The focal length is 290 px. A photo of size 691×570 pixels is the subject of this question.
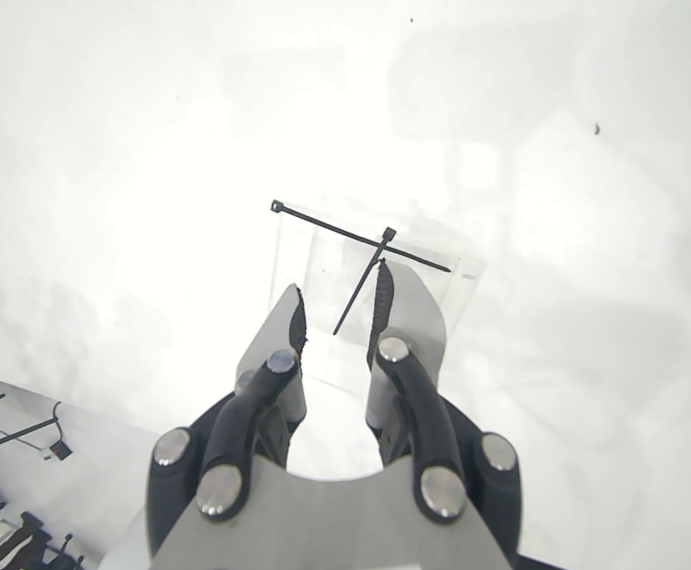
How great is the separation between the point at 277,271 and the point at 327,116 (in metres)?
0.10

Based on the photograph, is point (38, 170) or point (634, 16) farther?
point (38, 170)

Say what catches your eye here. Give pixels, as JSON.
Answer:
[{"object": "clear sheet", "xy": [464, 281]}]

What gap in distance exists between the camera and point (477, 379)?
178 millimetres

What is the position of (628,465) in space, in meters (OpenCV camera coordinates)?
(0.170, 0.108, 0.165)

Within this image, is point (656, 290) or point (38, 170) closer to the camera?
point (656, 290)

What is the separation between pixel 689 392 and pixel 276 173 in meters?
0.25

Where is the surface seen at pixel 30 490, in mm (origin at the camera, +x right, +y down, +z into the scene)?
(-2376, 1556, 2250)

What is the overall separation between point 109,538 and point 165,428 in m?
2.90

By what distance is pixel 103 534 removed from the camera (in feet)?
7.09

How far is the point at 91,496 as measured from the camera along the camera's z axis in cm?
197.6

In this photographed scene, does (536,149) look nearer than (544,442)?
Yes

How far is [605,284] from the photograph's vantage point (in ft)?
0.45

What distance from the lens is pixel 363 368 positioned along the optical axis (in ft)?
0.67

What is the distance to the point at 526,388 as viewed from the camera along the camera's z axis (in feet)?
0.56

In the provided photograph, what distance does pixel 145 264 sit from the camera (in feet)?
0.78

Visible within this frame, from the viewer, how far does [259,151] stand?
170 millimetres
